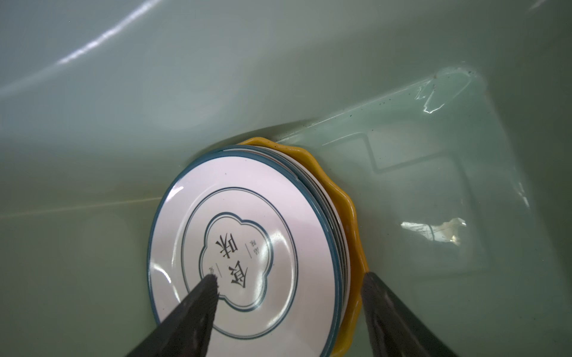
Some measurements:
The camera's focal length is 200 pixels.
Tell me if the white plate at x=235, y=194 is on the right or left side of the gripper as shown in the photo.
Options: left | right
left
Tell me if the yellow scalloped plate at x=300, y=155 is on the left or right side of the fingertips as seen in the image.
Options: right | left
right
